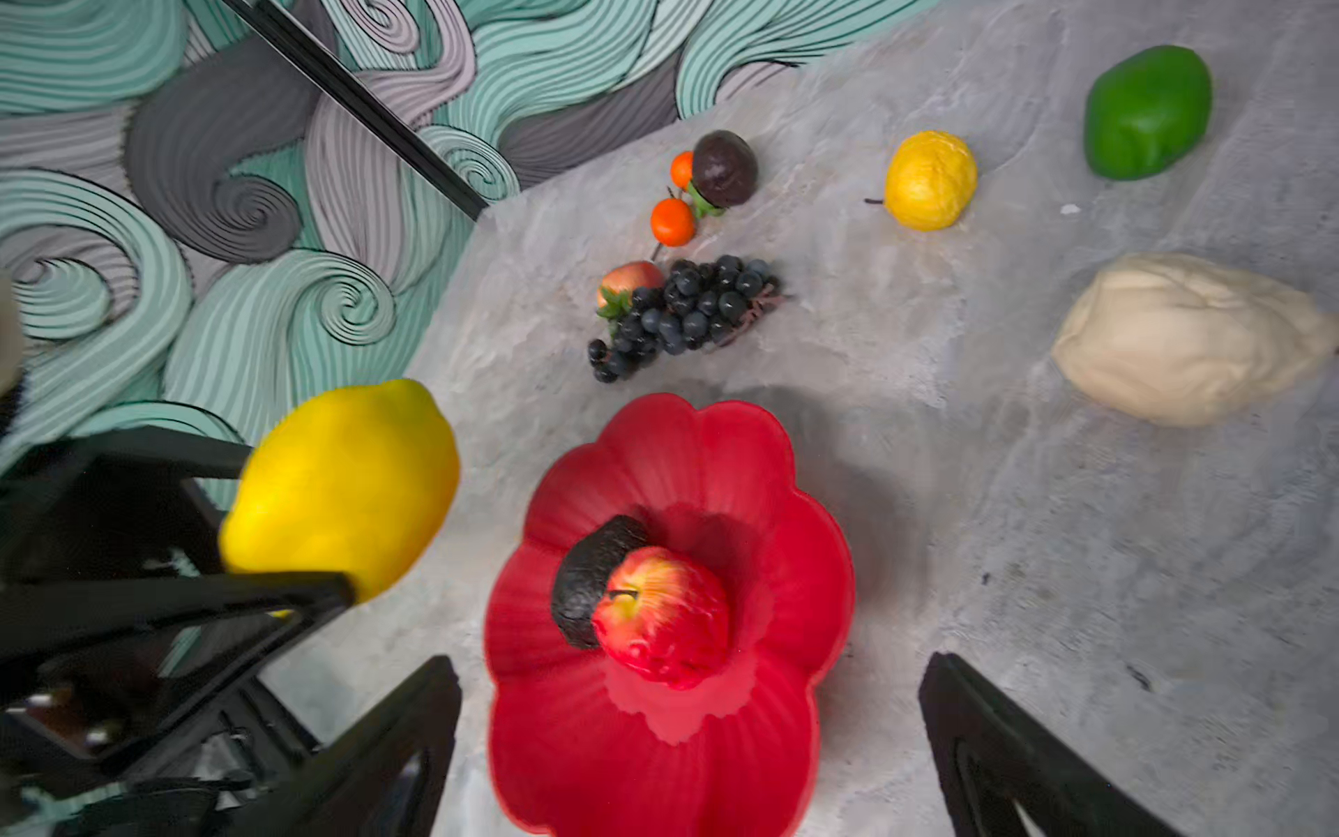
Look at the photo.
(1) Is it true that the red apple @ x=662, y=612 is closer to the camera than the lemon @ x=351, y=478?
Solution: no
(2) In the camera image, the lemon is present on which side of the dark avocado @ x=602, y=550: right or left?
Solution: left
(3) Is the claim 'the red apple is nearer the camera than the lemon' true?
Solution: no
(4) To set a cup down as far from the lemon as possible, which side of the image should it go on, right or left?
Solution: right
